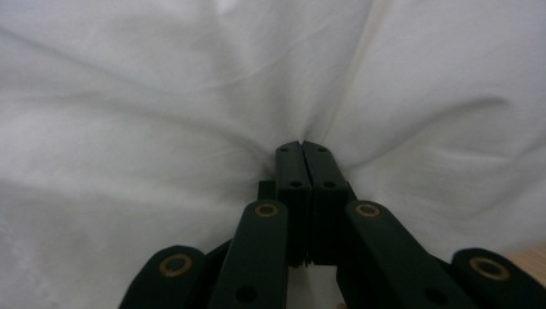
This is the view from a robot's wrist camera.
1. When you look at this photo, can you tell me which of the two, pixel (79,49) or pixel (296,204), is positioned farther away from the camera that took it?
Pixel (79,49).
2. When you look at this photo, can you tell me which of the two, pixel (161,254) or pixel (392,124), is positioned farther away from the camera that took it?
Pixel (392,124).
3. If I'm looking through this camera, how far away is pixel (58,133)?
0.127 meters.
4. How far apart, point to point, are pixel (347,129) and pixel (223,195)?
0.070 meters.
5. Along the viewing direction, how far away is pixel (347,129)?
0.142 meters.
6. Please give distance of pixel (79,49) from pixel (296,204).
0.141 meters.
